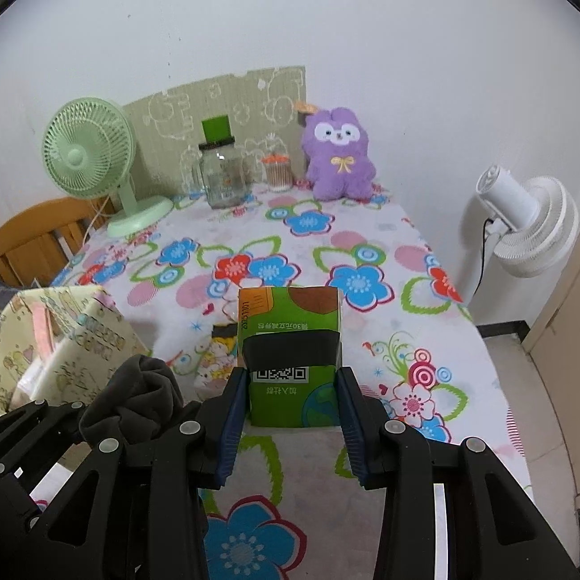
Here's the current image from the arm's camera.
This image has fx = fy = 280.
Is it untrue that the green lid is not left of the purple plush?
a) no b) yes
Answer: b)
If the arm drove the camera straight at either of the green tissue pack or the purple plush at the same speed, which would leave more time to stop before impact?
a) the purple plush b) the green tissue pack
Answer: a)
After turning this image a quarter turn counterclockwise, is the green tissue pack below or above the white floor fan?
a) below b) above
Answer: a)
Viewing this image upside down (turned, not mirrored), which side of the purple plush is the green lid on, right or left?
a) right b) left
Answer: a)
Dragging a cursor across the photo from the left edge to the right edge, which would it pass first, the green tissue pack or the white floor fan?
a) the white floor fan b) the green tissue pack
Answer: b)
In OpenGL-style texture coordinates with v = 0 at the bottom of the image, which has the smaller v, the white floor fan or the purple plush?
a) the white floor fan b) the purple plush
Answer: a)
